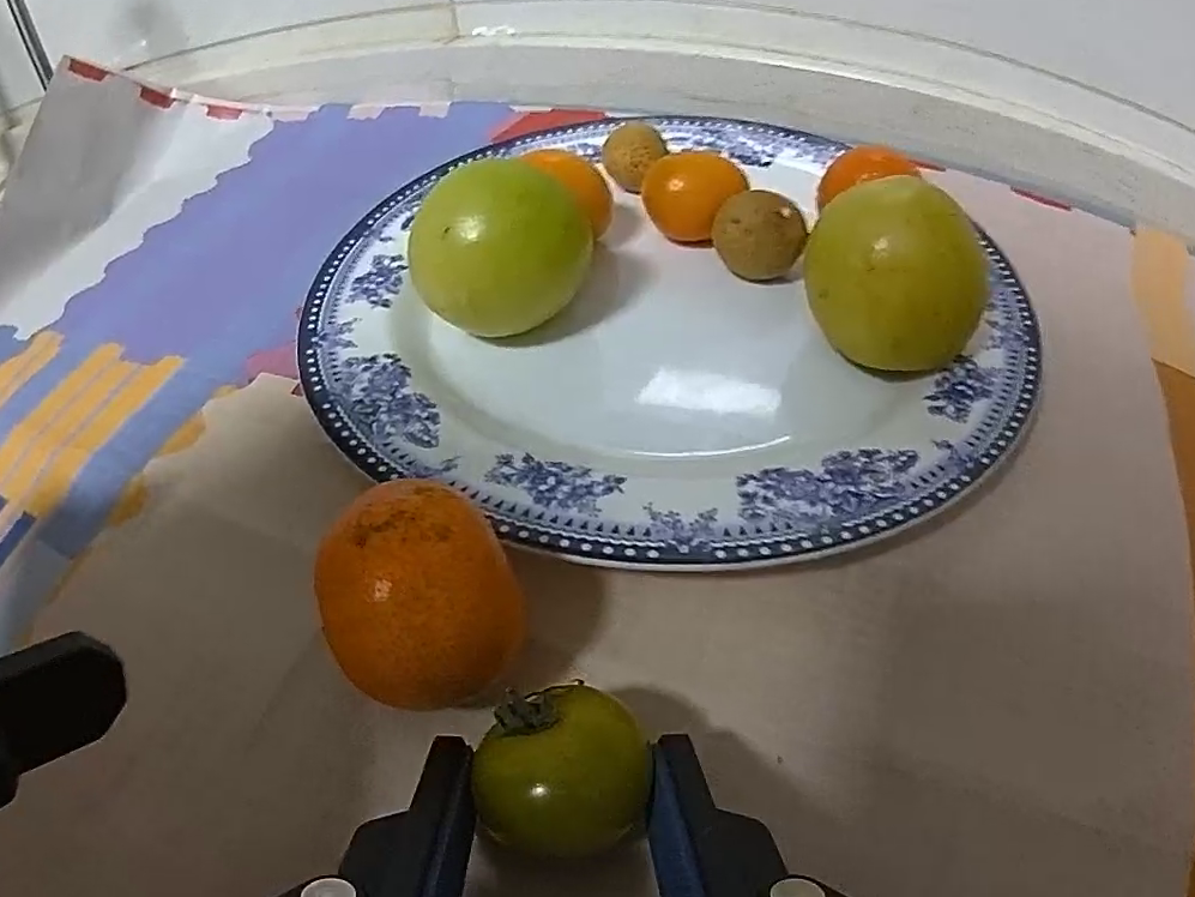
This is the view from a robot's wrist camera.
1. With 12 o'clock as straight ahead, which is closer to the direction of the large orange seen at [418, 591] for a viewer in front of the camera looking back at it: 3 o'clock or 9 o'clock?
3 o'clock
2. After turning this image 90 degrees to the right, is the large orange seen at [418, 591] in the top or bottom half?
top
